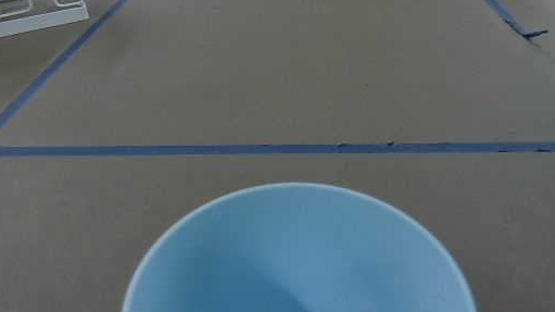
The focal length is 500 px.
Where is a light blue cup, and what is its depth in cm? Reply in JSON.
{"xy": [279, 265], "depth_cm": 14.9}
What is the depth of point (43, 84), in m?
0.402
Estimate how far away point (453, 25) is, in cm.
47.2
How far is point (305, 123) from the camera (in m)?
0.337
